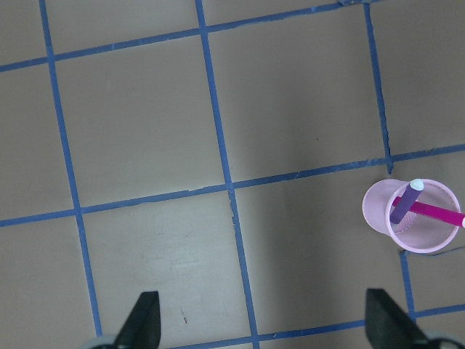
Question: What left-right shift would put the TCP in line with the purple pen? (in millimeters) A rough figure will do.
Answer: 198 mm right.

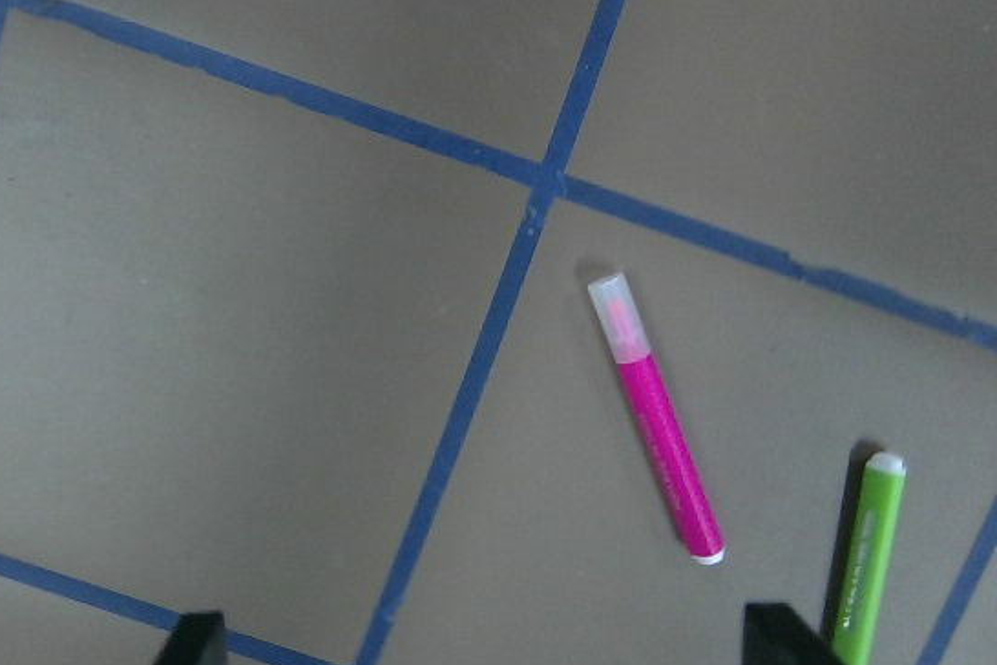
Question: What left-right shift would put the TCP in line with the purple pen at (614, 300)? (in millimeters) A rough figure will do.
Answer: 69 mm right.

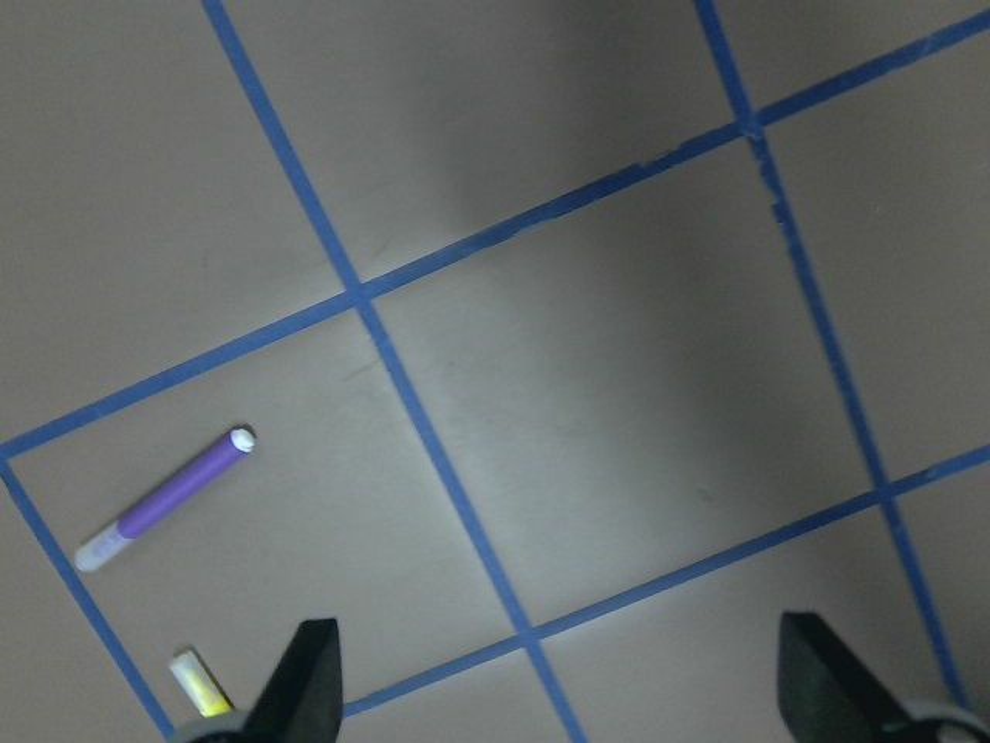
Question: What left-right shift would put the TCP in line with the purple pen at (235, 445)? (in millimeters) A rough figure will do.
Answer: 166 mm left.

